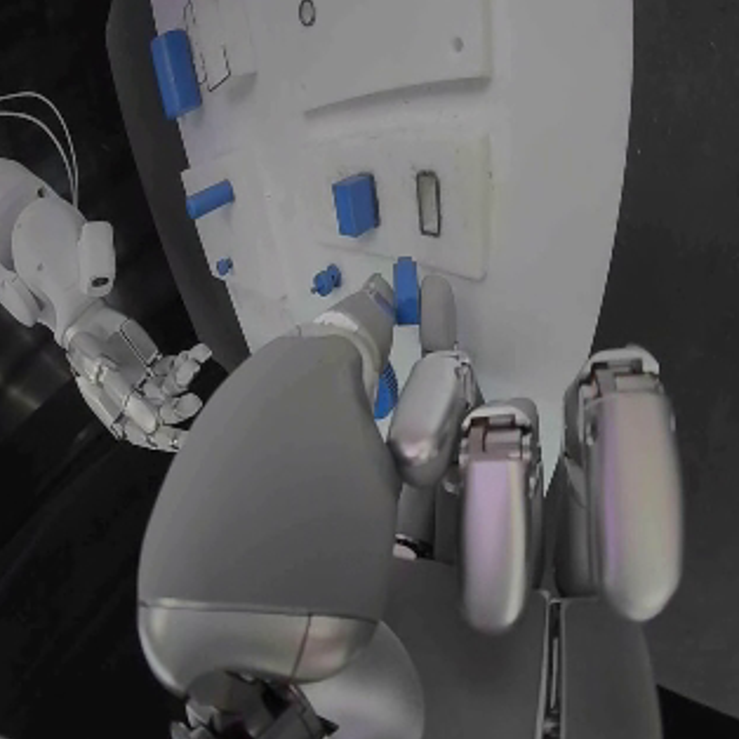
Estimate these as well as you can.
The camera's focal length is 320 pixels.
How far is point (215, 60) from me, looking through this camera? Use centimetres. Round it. 16
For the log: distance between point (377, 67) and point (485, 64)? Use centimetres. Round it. 5
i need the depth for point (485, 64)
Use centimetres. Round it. 9
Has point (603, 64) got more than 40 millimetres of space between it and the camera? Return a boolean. true
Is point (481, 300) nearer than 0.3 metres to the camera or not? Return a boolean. true
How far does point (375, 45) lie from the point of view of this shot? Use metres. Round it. 0.11
